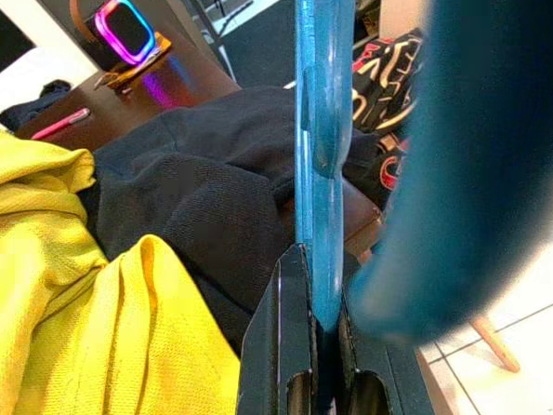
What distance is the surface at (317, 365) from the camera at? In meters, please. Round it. 0.07
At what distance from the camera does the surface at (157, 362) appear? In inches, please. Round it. 7
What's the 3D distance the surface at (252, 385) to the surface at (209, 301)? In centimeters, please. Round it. 13
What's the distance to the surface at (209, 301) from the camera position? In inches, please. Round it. 8
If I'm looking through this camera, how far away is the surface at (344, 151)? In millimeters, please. 65
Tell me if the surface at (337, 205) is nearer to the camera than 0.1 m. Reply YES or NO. YES.
